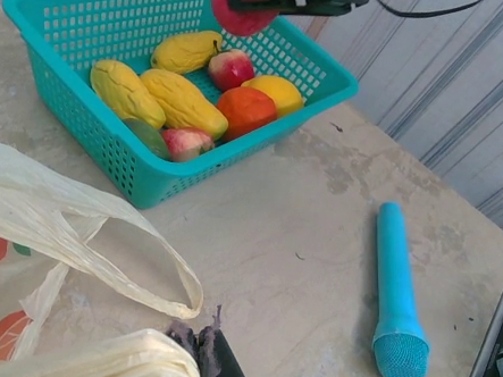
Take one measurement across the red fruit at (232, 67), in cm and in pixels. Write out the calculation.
Real size ~ 5.8 cm
Edges: (211, 78), (249, 59)
Size in the image = sqrt((249 - 211)**2 + (78 - 59)**2) = 42 px
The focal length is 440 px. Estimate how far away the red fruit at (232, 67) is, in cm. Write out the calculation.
Distance from the camera = focal length * real size / size in the image = 440 * 5.8 / 42 = 60.8 cm
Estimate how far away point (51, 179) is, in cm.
35.0
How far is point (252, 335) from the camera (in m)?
0.400
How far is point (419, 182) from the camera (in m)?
0.657
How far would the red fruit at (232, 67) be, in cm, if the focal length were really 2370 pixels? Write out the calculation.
Distance from the camera = focal length * real size / size in the image = 2370 * 5.8 / 42 = 327.3 cm
